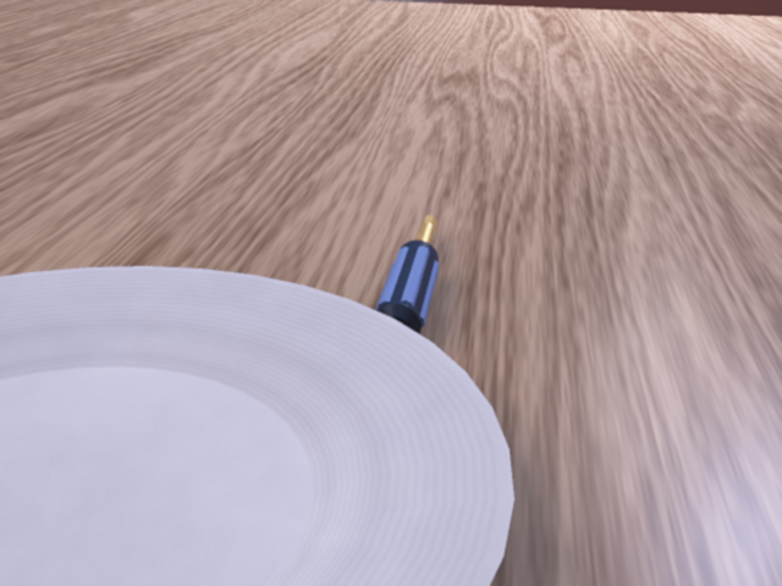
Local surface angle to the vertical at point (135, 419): 90 deg
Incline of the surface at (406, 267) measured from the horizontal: 7 deg
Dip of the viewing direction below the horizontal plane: 24 deg
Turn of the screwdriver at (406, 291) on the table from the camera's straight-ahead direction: 8 deg
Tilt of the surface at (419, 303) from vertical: 37 deg
